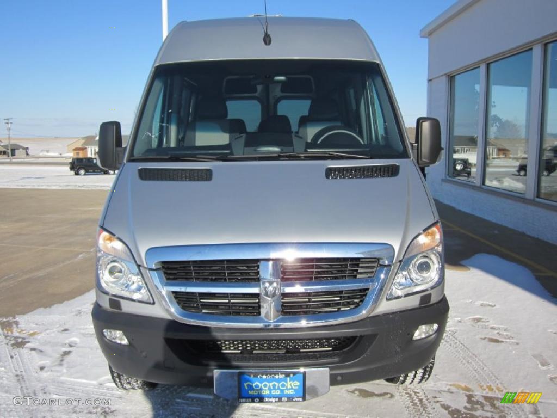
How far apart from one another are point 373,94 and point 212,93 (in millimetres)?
1264

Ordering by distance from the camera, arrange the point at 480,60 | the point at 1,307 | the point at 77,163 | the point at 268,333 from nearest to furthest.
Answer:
the point at 268,333 → the point at 1,307 → the point at 480,60 → the point at 77,163

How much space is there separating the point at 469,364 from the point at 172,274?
2393 mm

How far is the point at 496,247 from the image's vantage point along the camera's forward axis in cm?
750

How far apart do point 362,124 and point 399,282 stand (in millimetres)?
1511

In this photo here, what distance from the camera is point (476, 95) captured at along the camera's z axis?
11.0 m

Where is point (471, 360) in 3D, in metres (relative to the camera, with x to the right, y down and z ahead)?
(1.47, 1.15, 3.79)

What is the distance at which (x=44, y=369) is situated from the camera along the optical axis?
371 centimetres

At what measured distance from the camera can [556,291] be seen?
17.7 ft

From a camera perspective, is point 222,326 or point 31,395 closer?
point 222,326

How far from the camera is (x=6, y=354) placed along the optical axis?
3.98 m

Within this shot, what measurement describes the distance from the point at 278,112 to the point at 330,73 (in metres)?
0.51

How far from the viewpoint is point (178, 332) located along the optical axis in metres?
2.61

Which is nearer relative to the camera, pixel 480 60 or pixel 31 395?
pixel 31 395

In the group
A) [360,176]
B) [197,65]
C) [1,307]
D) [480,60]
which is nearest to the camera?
[360,176]

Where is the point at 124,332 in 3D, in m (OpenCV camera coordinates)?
(-0.83, 0.67, 2.70)

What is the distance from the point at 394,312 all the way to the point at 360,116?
1.69m

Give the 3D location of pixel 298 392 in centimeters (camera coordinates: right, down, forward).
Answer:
(10, 96, 261)

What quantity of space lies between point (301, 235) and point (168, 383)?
3.53ft

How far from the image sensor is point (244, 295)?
2.63 metres

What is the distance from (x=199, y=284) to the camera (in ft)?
8.65

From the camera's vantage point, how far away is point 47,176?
2927cm

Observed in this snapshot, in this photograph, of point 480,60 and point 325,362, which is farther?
point 480,60
